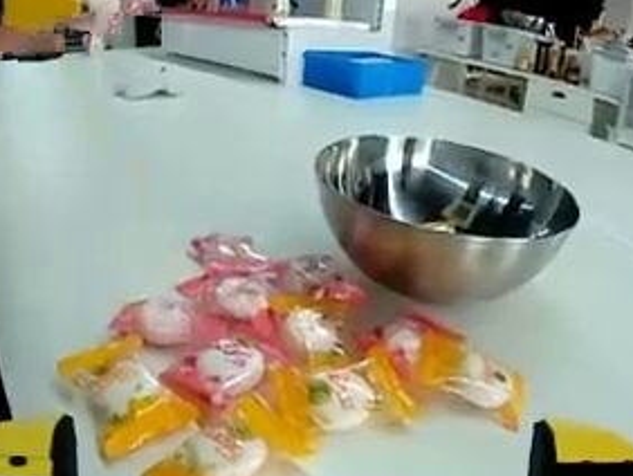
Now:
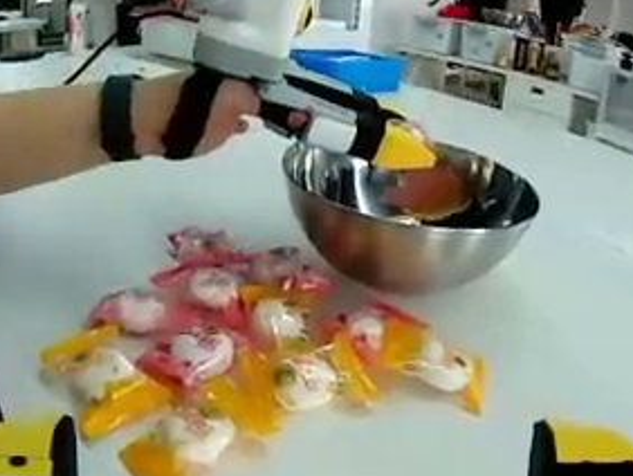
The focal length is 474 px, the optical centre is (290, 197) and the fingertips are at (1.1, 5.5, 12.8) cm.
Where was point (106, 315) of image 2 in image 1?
[128, 325]
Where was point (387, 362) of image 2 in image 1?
[425, 378]
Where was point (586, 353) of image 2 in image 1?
[622, 365]
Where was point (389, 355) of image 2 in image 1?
[427, 371]
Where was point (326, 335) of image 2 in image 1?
[361, 349]
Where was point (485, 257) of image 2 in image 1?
[525, 267]
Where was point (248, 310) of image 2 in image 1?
[278, 322]
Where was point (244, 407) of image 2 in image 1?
[275, 427]
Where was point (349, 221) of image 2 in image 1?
[383, 227]
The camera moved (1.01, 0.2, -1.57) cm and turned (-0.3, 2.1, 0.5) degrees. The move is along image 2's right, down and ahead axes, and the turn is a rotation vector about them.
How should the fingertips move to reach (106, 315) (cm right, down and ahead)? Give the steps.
Same point in image 1: (128, 325)
Lens distortion: too large to triangulate
Depth by eye ≈ 27.6 cm
Right of the camera ≈ -11.6 cm
Down from the camera ≈ 7.5 cm
Offset = (right, down, depth) − fingertips = (-11.6, 7.5, 27.6) − (1.1, 5.5, 12.8) = (-12.7, 2.0, 14.8) cm
Between the fingers? no
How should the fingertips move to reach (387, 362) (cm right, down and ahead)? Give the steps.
Same point in image 1: (425, 378)
Lens distortion: too large to triangulate
Depth by eye ≈ 25.8 cm
Right of the camera ≈ 5.6 cm
Down from the camera ≈ 9.6 cm
Offset = (right, down, depth) − fingertips = (5.6, 9.6, 25.8) − (1.1, 5.5, 12.8) = (4.5, 4.1, 13.0) cm
Between the fingers? no
